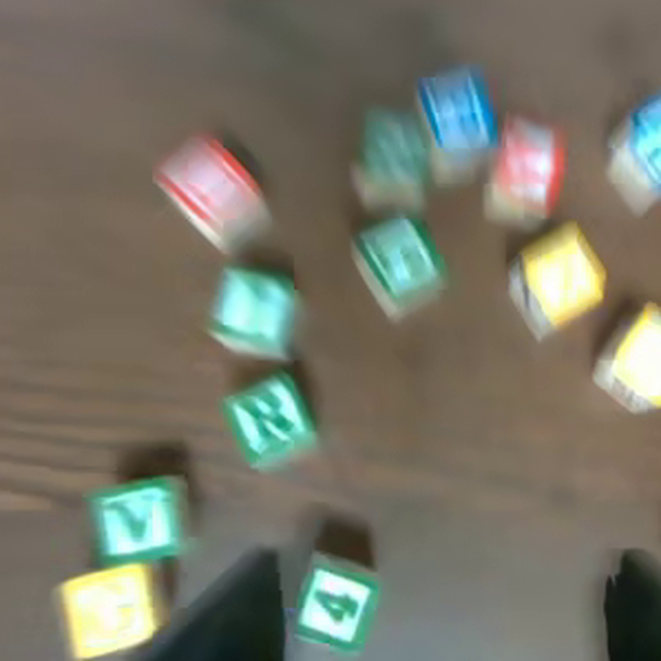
gripper aperture needed for the yellow-faced cube at <109, 597>? Use centimetres. about 3.5 cm
Do you know how wide the green-framed cube at <266, 410> is? Use centimetres. about 3.1 cm
